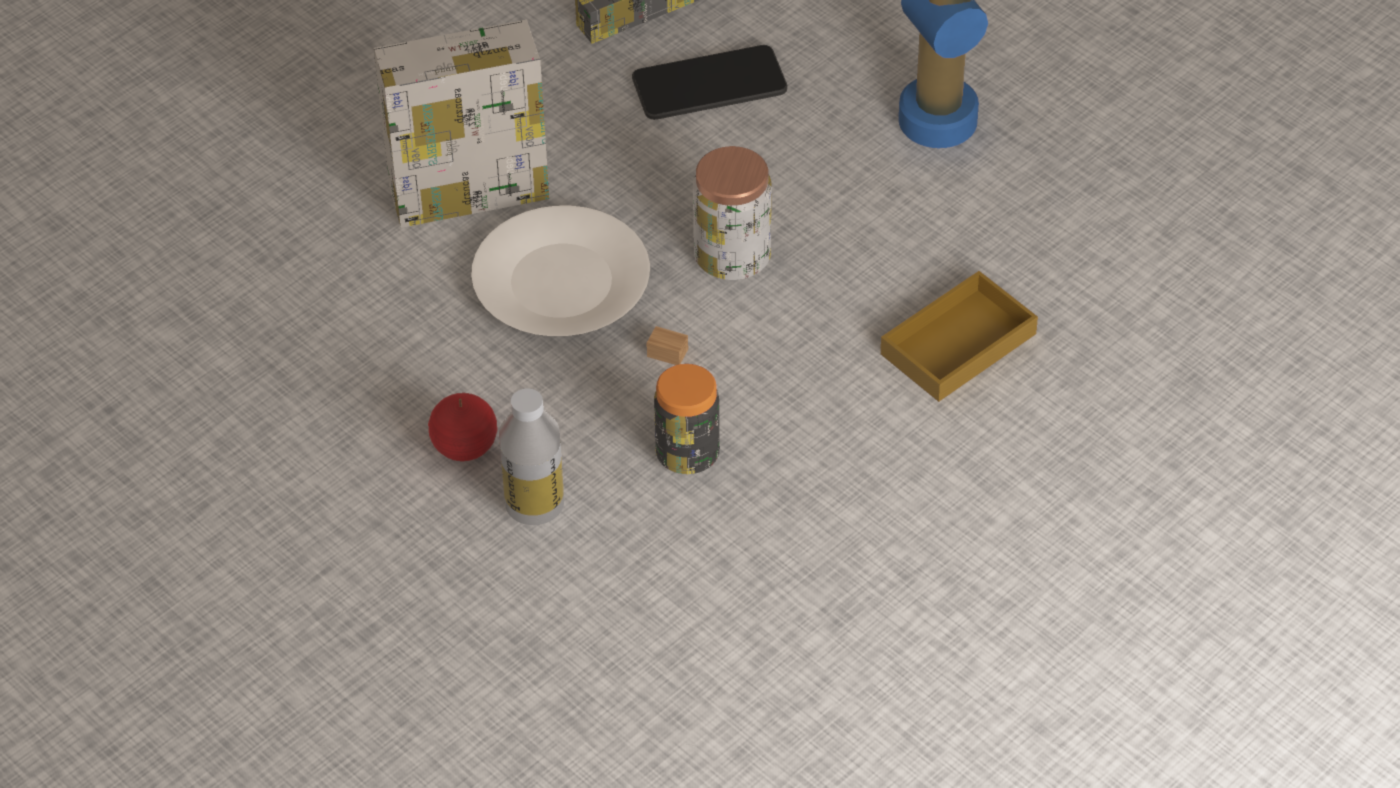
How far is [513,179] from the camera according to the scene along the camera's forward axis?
11.419 ft

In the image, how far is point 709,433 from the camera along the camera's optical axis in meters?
3.229

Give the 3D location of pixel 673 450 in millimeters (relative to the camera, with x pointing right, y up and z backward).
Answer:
(-26, -55, -3239)

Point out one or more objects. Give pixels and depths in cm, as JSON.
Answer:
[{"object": "jar", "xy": [732, 213], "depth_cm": 335.6}, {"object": "plate", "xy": [560, 270], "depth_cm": 344.4}]

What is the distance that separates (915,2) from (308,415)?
0.756 meters

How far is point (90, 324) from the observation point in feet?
11.181

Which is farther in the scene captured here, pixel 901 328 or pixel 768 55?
pixel 768 55

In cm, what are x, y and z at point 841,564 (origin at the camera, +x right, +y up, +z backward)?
(13.5, -16.3, -319.5)

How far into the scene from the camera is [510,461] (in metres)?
3.167

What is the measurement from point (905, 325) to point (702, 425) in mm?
271

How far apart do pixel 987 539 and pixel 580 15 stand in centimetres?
82.4

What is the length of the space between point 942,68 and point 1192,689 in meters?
0.757

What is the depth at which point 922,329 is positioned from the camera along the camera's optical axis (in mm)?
3387

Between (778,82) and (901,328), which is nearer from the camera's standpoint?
(901,328)

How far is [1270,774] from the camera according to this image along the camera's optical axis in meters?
3.032

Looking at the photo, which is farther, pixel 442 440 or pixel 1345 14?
pixel 1345 14

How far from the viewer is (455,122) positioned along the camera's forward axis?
339.8 cm

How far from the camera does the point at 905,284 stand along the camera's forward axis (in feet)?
11.258
